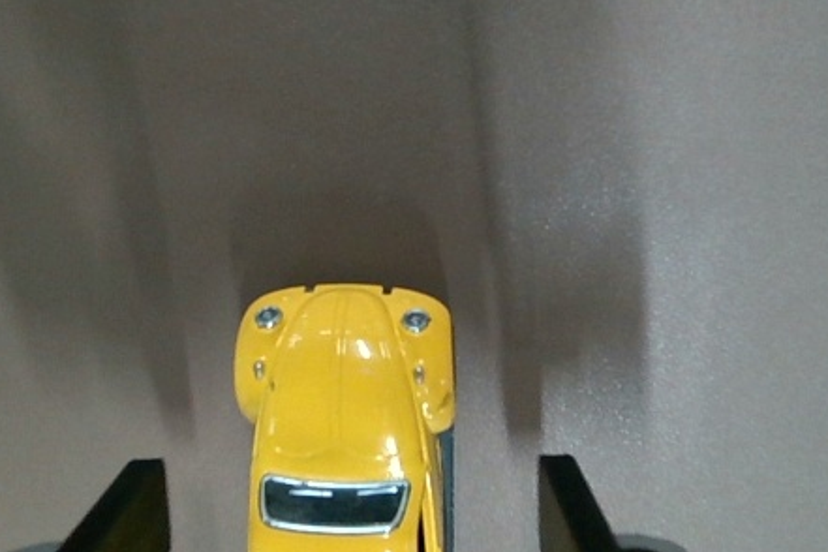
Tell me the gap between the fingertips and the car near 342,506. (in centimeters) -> roughly 3.8 cm
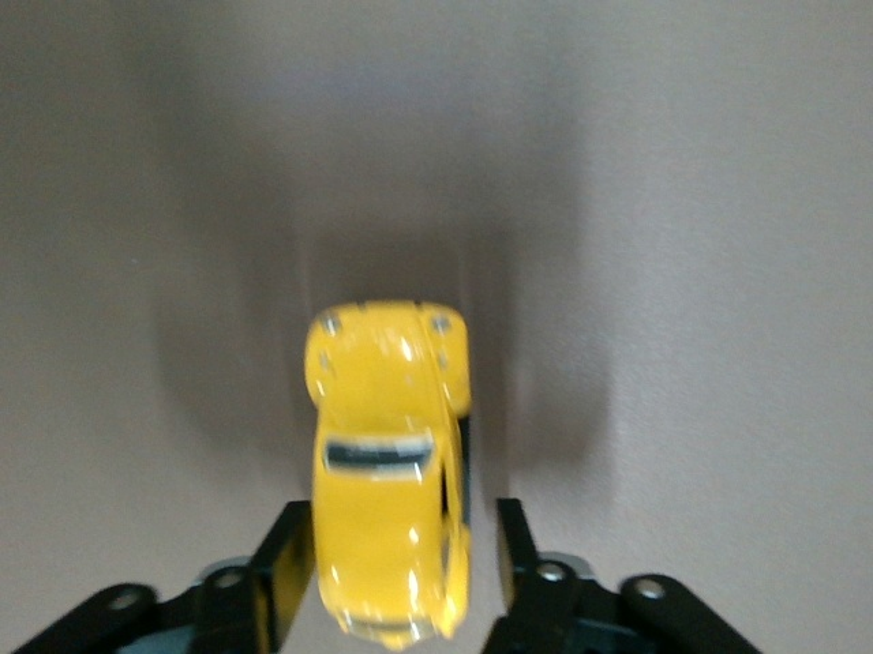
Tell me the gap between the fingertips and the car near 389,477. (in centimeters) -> roughly 4.4 cm
